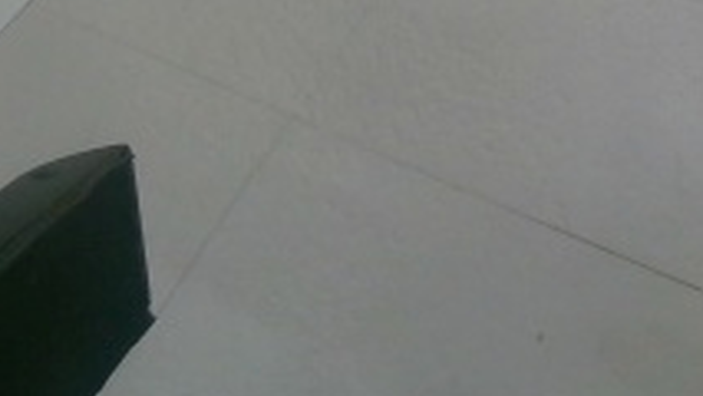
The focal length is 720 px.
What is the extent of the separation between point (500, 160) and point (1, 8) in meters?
0.18

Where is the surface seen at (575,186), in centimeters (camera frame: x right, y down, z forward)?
(6.1, -0.3, 19.1)

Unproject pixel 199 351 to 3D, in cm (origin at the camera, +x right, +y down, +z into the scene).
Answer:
(-3.7, 3.8, 19.0)

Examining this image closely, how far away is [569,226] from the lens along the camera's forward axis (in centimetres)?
18.7

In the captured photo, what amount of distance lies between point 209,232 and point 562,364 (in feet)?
0.33

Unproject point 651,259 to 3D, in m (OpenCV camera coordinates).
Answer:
(0.077, 0.016, 0.179)

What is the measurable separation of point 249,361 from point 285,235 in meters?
0.03

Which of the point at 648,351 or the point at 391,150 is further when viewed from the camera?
the point at 391,150

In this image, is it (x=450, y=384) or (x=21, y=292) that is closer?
(x=21, y=292)

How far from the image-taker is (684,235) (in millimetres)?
180

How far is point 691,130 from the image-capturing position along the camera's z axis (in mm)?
192

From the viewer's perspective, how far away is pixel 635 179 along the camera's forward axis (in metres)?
0.19

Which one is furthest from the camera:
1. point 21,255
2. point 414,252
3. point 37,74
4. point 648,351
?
point 37,74

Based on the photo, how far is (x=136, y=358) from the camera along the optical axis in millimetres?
192

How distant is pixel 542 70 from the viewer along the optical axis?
20.9cm

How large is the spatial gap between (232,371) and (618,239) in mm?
103

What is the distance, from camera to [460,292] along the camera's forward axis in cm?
18.4

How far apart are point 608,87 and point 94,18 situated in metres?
0.17

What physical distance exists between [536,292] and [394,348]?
38 mm

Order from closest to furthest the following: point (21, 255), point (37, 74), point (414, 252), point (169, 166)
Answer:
1. point (21, 255)
2. point (414, 252)
3. point (169, 166)
4. point (37, 74)

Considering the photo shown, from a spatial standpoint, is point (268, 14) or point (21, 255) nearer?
point (21, 255)

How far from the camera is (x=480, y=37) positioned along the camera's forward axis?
217 mm

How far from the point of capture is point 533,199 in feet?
0.63
